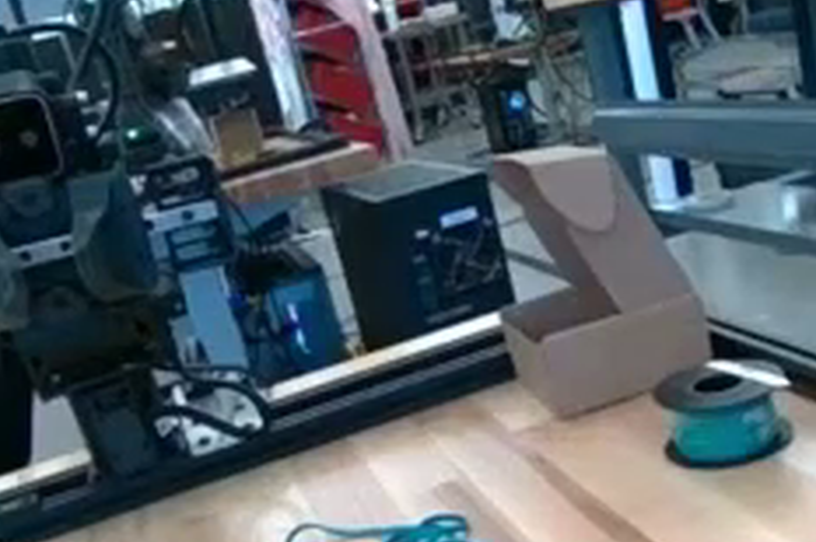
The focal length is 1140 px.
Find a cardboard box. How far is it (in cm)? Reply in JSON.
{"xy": [614, 333], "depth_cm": 68.7}
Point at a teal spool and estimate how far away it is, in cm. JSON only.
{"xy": [730, 428], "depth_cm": 57.4}
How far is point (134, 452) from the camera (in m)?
0.737
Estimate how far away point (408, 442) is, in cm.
72.8
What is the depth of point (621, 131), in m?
2.600
